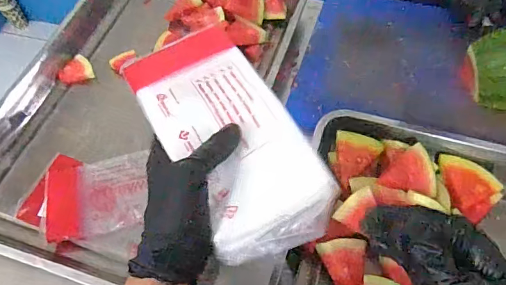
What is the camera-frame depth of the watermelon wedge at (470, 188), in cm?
55.1
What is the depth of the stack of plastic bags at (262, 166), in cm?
35.5
